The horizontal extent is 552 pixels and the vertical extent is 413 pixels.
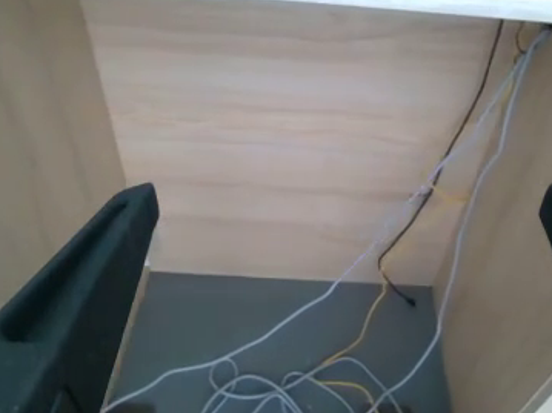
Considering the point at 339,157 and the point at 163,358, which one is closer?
the point at 339,157

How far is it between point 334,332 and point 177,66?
691 millimetres

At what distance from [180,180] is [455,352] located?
27.63 inches

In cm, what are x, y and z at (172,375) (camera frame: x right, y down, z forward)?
(-22.7, 37.9, 113.1)

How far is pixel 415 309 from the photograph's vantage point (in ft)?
4.022

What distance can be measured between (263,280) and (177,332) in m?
0.244

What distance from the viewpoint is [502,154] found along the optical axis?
89.0 cm

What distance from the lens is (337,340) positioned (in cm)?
117.8

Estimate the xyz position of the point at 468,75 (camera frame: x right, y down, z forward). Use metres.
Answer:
(0.339, -0.229, 0.874)

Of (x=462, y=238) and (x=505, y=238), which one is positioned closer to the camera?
(x=505, y=238)

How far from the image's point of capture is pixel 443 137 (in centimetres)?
96.7

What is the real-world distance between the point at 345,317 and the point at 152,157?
0.582 m

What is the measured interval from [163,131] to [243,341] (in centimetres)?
51.4

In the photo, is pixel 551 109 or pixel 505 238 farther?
pixel 505 238

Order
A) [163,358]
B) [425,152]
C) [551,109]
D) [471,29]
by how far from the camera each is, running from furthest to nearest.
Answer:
[163,358] → [425,152] → [471,29] → [551,109]

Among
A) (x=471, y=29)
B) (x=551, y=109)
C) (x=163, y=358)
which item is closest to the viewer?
(x=551, y=109)

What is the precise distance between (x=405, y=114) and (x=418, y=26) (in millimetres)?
170

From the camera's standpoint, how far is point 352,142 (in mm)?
996

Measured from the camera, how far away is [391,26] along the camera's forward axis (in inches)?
32.64

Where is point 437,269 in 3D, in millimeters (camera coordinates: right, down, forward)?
(402, 160, 1226)

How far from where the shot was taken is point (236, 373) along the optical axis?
1.133 m

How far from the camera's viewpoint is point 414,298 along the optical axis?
124.8 cm

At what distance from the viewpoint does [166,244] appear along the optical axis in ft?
4.109
